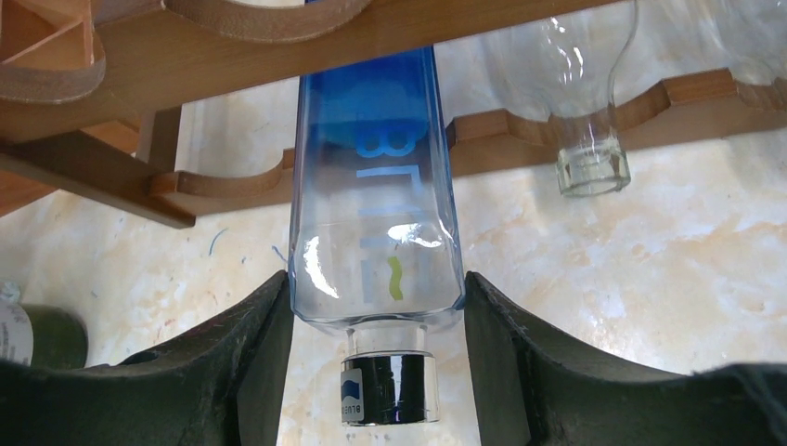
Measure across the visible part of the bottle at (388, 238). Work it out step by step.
True size ≈ 5.8 cm
Edges: (290, 251), (457, 230)
Apparent size = √((457 − 290)² + (251 − 230)²) = 168 px
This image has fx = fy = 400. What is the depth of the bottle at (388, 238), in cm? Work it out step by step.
Depth = focal length × true size / apparent size = 400 × 5.8 / 168 = 13.8 cm
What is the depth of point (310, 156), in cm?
14.9
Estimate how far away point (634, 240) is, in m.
0.204
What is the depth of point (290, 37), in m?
0.122
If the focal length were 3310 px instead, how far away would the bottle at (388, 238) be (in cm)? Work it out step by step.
Depth = focal length × true size / apparent size = 3310 × 5.8 / 168 = 114.3 cm
